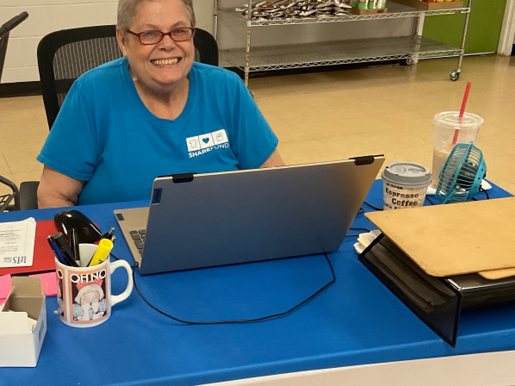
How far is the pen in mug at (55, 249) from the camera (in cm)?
126.8
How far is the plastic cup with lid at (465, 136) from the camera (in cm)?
169.9
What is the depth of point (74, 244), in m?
1.217
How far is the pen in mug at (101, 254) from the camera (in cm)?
116.3
